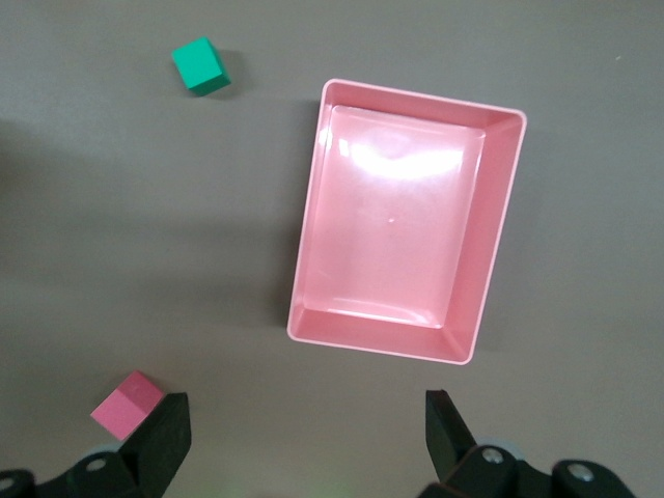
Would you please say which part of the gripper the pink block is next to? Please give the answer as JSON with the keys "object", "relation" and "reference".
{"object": "pink block", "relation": "next to", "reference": "left black gripper finger"}
How far off is the tray at (406, 228) from whoever took this picture?
23.0 in
What is the direct line distance between the tray at (406, 228) and the spot at pixel (582, 112)?
11.5 in
How far does the spot at pixel (582, 112) lie from the point of view of this shot?
21.8 in
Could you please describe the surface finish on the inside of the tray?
It looks smooth and glossy, with bright reflections of light.
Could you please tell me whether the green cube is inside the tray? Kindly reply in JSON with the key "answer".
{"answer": "no"}
How much distance separates the camera from the spot at pixel (55, 65)?
21.4 in
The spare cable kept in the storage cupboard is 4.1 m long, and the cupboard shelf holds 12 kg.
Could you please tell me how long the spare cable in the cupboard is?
4.1 m
